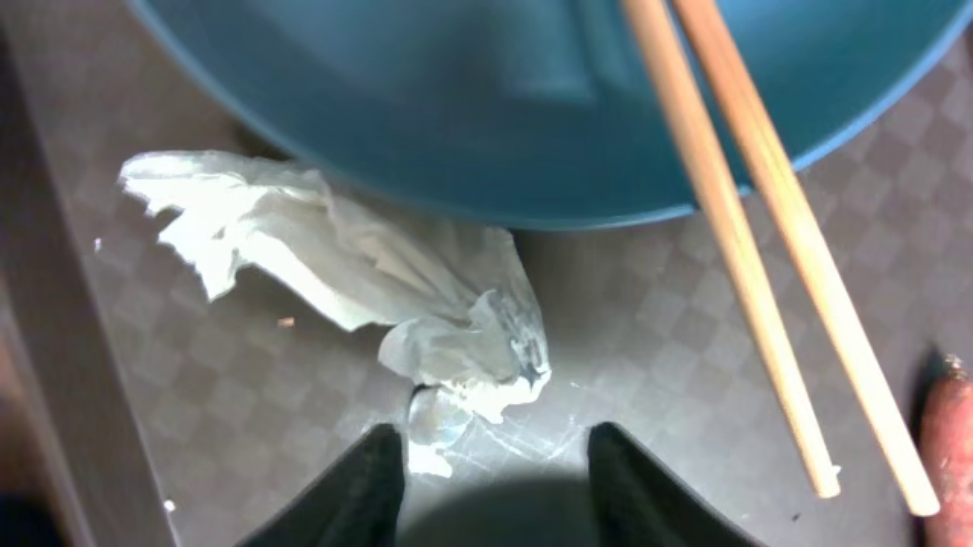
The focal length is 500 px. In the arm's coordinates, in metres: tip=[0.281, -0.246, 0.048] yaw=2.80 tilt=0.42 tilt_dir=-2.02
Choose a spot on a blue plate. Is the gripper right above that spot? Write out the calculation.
Blue plate: pixel (475, 104)
Going straight down, the gripper lands at: (478, 378)
Gap right in the picture ≈ -0.002 m
Gap up in the picture ≈ 0.081 m
Picture right, in the arm's axes = (cos(yaw), sin(yaw)) = (cos(2.80), sin(2.80)) = (-0.942, 0.335)
Picture up, in the arm's axes = (-sin(yaw), cos(yaw)) = (-0.335, -0.942)
Move = gap right × picture right + gap up × picture up = -0.002 × (-0.942, 0.335) + 0.081 × (-0.335, -0.942) = (-0.025, -0.077) m
New position = tip + move = (0.281, -0.246) + (-0.025, -0.077) = (0.256, -0.323) m
Distance to move = √((-0.025)² + (-0.077)²) = 0.081 m
Lined up (within 0.02 m)? 0.081 ≥ 0.02, so no
